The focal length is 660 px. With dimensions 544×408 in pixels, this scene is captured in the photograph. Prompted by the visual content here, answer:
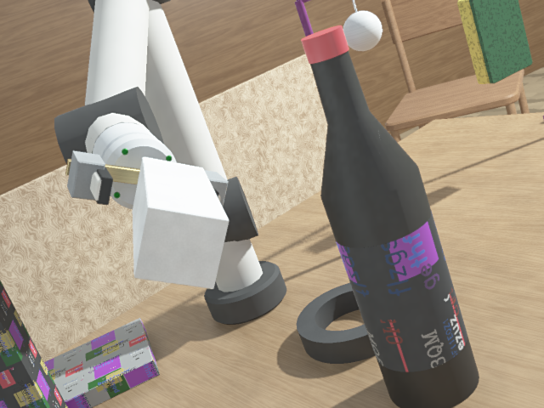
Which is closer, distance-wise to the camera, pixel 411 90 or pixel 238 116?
pixel 238 116

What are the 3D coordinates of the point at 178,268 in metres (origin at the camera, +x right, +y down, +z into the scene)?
(-0.051, 0.035, 0.363)

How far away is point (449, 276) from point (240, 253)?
0.310 meters

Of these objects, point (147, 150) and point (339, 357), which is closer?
point (147, 150)

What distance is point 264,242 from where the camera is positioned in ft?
3.252

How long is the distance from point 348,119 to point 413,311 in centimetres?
15.0

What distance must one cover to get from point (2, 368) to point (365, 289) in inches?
13.83

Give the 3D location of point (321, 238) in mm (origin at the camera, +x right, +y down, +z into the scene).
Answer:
(70, 48, 930)

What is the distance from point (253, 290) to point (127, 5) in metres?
0.338

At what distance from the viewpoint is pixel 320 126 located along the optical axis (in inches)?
56.60

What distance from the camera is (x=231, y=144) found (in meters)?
1.305

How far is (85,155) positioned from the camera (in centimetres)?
46.7

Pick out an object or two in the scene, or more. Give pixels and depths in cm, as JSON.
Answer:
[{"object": "ball", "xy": [362, 31], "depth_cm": 78.1}, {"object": "box", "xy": [104, 366], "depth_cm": 74.6}]

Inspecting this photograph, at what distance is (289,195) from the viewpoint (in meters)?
1.396

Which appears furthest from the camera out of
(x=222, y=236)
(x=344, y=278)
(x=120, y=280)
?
(x=120, y=280)

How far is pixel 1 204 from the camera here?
41.51 inches

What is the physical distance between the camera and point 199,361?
72.5cm

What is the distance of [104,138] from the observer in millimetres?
538
